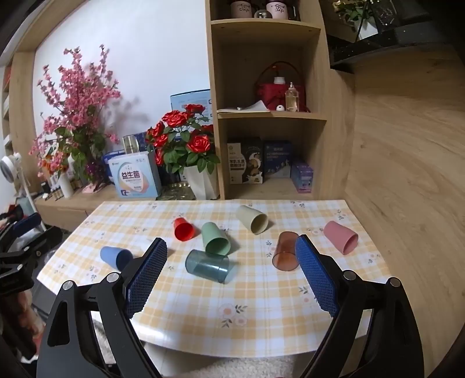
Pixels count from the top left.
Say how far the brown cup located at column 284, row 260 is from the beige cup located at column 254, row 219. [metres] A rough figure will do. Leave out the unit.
0.18

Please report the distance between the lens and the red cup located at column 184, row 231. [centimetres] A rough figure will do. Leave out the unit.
56

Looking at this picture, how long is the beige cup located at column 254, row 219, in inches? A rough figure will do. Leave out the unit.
4

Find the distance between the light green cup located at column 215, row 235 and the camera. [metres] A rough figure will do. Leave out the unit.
0.47

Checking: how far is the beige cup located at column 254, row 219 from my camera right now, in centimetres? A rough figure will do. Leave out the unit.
59

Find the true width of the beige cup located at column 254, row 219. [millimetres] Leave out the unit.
63

